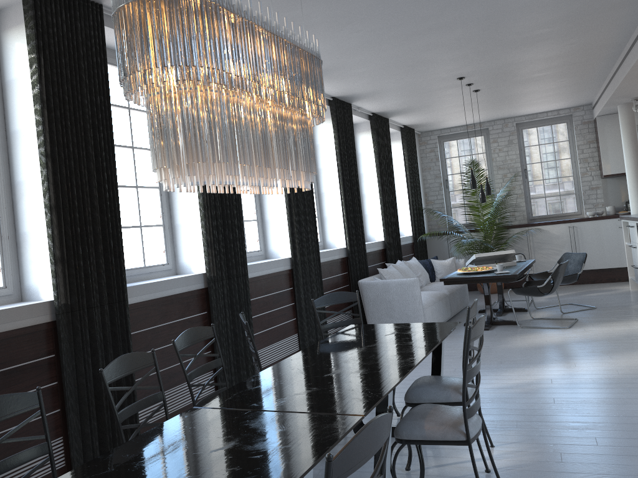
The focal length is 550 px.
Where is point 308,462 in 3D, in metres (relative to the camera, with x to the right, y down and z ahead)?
(-0.04, 0.83, 1.86)

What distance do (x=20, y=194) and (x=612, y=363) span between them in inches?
198

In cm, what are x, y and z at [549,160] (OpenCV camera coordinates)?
(451, -111, 1078)

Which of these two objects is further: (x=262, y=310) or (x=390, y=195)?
(x=390, y=195)

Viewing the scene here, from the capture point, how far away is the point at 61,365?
3.49m

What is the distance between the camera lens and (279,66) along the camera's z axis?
2.42m

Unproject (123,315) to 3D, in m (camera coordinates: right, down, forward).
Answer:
(-1.40, 0.71, 3.94)

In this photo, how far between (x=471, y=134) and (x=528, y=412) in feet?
26.5

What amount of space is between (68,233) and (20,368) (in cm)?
87

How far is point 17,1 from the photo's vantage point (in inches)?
144

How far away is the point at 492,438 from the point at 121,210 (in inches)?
131

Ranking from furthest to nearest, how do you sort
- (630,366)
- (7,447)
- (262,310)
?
(262,310), (630,366), (7,447)

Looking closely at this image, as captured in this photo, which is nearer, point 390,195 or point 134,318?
point 134,318

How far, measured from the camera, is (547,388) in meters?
4.48

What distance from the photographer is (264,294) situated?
18.8ft

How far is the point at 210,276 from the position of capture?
487 centimetres

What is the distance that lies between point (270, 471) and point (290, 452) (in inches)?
5.9

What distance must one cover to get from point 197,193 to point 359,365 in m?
2.53

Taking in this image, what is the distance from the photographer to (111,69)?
468 centimetres

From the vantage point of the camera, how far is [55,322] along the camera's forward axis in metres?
3.54

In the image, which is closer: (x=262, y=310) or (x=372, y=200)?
(x=262, y=310)

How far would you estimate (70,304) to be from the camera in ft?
11.8

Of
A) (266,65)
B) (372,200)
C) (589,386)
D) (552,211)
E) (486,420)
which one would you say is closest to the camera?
(266,65)
